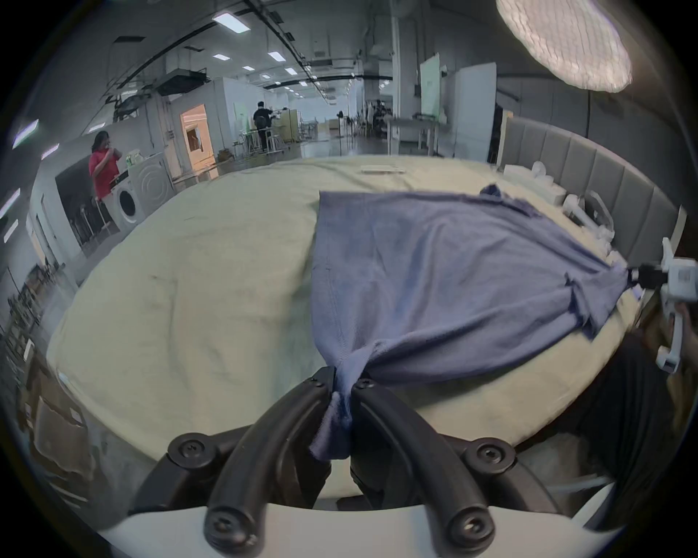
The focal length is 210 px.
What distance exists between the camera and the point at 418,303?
0.722 feet

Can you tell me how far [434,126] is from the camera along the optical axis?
8.622 feet

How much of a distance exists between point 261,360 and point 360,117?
7.132 m

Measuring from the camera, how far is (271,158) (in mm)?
4000

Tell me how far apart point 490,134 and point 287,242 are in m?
3.156

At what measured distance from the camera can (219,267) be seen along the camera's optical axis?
0.949ft

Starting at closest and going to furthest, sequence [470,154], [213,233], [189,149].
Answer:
[213,233], [470,154], [189,149]

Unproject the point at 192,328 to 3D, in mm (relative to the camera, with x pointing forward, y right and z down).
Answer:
(204, -195, 61)

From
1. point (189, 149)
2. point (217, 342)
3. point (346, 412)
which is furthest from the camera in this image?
point (189, 149)

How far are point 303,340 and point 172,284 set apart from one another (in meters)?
0.265

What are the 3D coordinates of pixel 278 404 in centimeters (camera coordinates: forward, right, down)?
(7.0, -2.8, 5.0)

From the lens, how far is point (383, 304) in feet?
0.734

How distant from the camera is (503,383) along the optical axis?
149mm

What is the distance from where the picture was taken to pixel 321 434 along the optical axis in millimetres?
75

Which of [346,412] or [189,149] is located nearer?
[346,412]

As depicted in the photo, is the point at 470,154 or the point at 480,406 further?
the point at 470,154

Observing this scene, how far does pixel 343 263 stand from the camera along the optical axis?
0.909ft

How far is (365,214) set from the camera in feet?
1.258

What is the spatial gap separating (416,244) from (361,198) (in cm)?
19.9

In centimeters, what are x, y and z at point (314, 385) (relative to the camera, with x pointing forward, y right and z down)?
(8.4, -1.6, 4.8)

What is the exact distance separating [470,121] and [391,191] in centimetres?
334.8

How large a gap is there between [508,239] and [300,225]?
41.8 cm

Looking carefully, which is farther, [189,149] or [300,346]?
[189,149]
